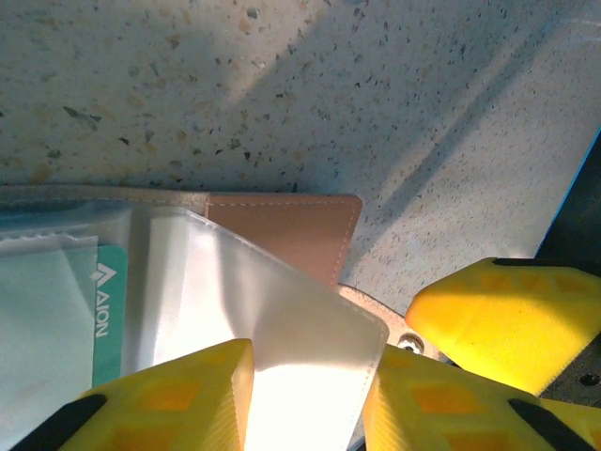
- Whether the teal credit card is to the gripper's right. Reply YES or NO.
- NO
